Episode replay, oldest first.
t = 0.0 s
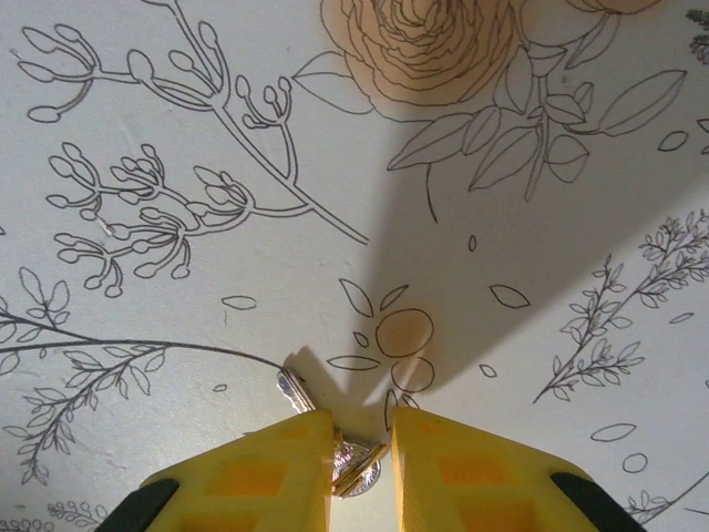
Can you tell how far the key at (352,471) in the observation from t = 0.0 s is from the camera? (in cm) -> 9.9
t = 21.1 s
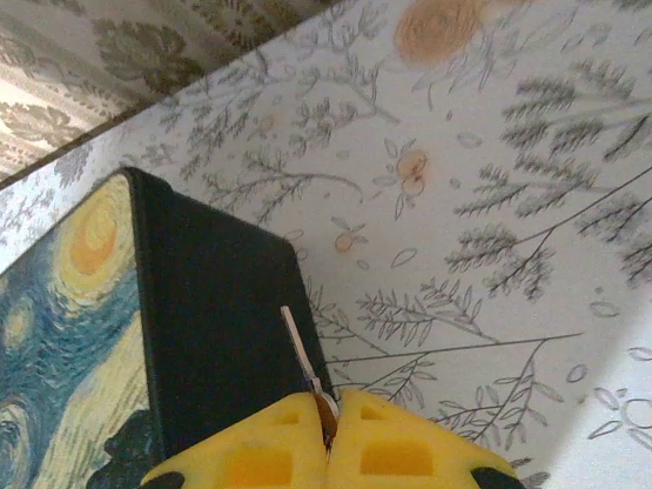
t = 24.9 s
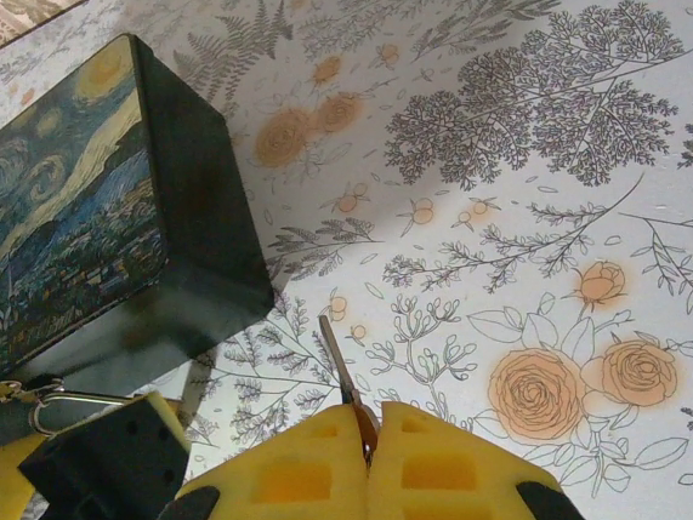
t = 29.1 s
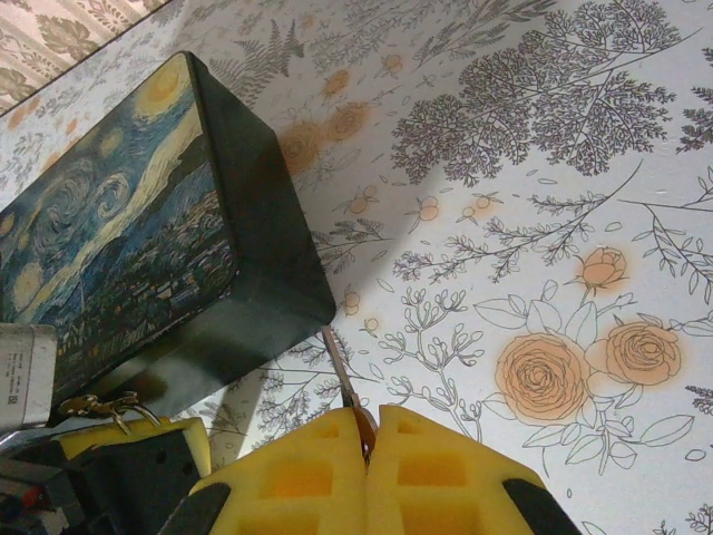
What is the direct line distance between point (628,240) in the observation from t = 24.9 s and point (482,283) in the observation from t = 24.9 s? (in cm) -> 6.6
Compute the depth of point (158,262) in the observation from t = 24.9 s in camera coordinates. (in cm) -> 20.6
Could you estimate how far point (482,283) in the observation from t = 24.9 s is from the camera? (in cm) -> 22.8
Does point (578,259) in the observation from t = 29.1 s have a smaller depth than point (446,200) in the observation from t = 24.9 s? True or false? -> true
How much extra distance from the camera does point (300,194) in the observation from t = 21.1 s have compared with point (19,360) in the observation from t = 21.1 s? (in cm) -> 6.3
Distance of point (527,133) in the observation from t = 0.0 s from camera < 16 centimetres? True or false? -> true
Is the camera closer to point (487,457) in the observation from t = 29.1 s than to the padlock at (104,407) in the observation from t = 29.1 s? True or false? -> true
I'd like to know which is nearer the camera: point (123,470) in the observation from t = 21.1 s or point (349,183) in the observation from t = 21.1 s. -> point (123,470) in the observation from t = 21.1 s
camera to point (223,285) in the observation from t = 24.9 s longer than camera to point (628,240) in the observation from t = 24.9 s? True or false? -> true
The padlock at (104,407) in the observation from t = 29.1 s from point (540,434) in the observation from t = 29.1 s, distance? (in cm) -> 20.8
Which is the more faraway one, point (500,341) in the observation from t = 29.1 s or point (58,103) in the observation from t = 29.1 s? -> point (58,103) in the observation from t = 29.1 s
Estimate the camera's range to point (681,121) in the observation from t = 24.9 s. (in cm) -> 21.0
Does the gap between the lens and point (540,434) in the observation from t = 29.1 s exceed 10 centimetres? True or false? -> true
